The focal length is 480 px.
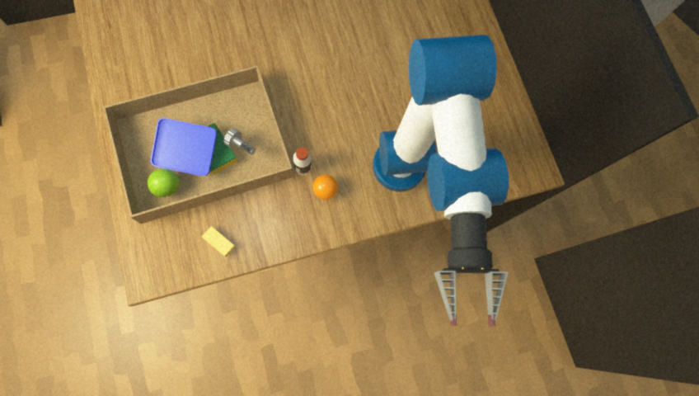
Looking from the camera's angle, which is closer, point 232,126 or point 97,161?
point 232,126

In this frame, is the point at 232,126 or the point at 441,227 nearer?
the point at 232,126

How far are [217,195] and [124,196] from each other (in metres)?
0.24

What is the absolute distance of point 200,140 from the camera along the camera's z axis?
1.22 meters

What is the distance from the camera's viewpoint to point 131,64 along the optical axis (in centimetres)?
133.0

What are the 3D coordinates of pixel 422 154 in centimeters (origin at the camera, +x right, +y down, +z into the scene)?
(16.9, -10.0, 111.9)

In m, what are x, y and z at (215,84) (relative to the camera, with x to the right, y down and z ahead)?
(-0.356, -0.301, 1.285)

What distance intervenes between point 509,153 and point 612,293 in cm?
72.9

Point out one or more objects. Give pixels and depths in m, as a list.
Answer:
- bolt (235, 140): 1.226 m
- tray (183, 147): 1.219 m
- bottle (302, 161): 1.198 m
- block (218, 241): 1.201 m

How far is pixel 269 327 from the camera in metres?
1.99

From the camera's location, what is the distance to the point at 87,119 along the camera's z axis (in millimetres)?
2167

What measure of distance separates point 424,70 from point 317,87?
62.6 cm

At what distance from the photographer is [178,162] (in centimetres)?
122.0

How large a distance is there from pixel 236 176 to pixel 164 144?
0.19m

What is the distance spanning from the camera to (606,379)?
204.7cm

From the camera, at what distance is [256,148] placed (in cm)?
129.2

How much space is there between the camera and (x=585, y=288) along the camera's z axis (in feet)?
5.99

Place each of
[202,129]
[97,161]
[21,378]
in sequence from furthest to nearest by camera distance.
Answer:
[97,161] > [21,378] > [202,129]
